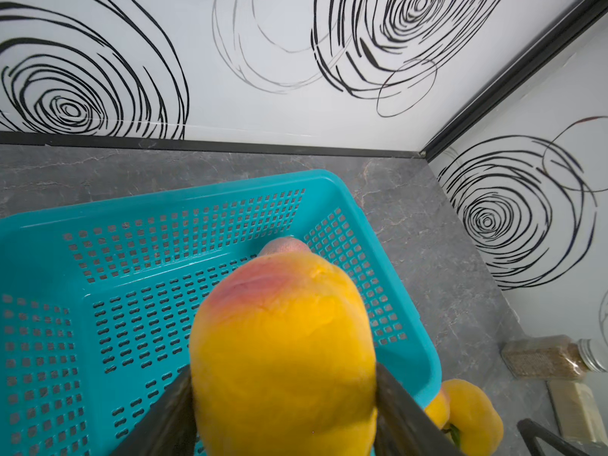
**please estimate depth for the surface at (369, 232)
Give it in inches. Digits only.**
12.8

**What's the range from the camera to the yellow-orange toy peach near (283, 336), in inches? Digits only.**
2.9

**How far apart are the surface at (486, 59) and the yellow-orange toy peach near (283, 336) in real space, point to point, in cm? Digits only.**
66.7

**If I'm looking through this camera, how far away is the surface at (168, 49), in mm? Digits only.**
310

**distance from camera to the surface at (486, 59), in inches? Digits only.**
20.8

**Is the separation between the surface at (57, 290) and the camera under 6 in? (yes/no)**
No.

